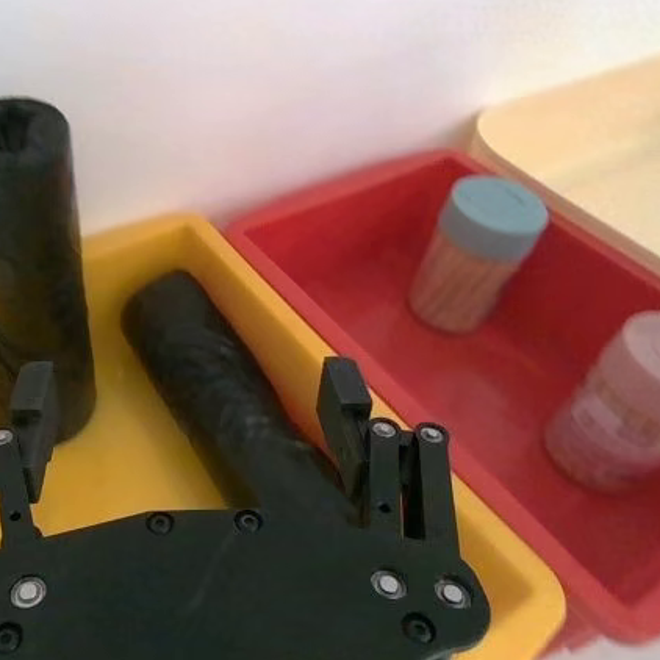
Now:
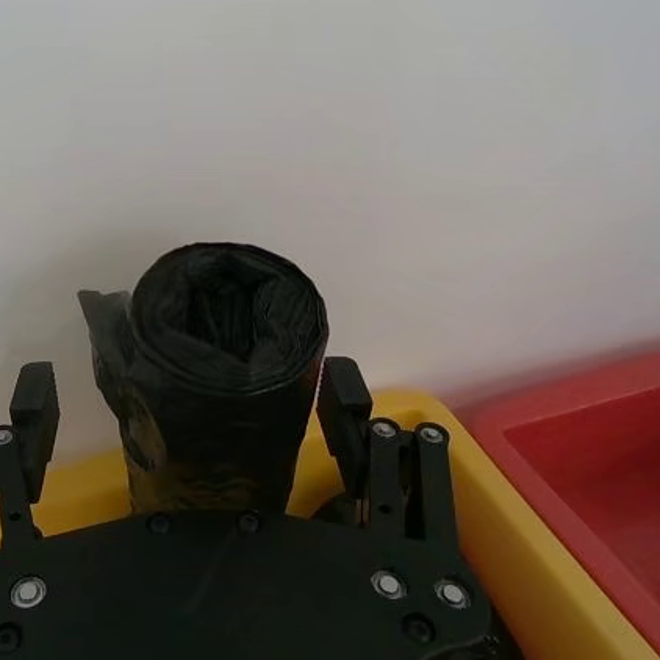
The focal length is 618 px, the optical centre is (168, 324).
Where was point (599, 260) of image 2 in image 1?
[299, 104]
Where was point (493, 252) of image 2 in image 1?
[214, 101]
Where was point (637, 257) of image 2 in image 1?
[327, 100]
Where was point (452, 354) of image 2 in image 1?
[205, 182]
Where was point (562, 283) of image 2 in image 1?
[275, 123]
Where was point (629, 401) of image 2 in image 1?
[333, 205]
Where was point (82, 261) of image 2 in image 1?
out of view
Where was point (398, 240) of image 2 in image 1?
[139, 95]
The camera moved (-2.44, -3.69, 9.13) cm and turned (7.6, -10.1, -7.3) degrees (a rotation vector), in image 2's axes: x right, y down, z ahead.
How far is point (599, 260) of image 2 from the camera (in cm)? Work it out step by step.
In image 1: (299, 104)
Lens distortion: small
Without the rotation = (299, 104) rotated by (-7.6, 10.1, 7.3) degrees = (434, 208)
Parallax in x = 434 - 599 = -165 px
Pixels from centre = 434 - 168 = 266 px
Depth = (focal length * move right - pixels from centre * move ahead) / parallax = (618 * (-2.44) - 266 * 9.13) / (-165) = (-1507.92 - 2428.58) / (-165) = -3936.5 / (-165) = 23.9 cm
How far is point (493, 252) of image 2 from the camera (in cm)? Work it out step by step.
In image 1: (214, 101)
Lens distortion: small
Without the rotation = (214, 101) rotated by (-7.6, 10.1, 7.3) degrees = (345, 199)
Parallax in x = 345 - 493 = -148 px
Pixels from centre = 345 - 168 = 177 px
Depth = (focal length * move right - pixels from centre * move ahead) / parallax = (618 * (-2.44) - 177 * 9.13) / (-148) = (-1507.92 - 1616.01) / (-148) = -3123.93 / (-148) = 21.1 cm
